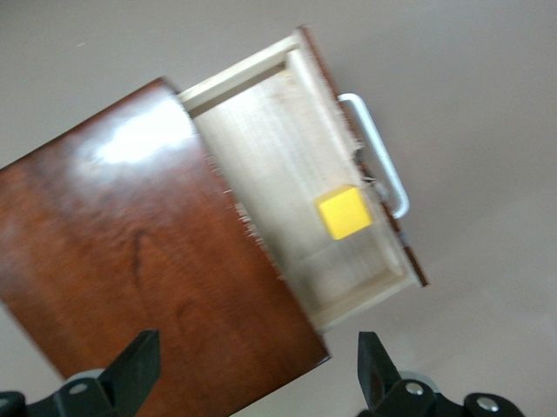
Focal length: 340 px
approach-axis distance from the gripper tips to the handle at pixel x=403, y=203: 26.4 cm
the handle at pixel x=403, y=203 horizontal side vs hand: Right
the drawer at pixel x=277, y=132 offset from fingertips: Right 0.5 cm, up 13.8 cm, forward 26.7 cm
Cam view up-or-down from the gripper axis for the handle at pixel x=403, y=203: Up
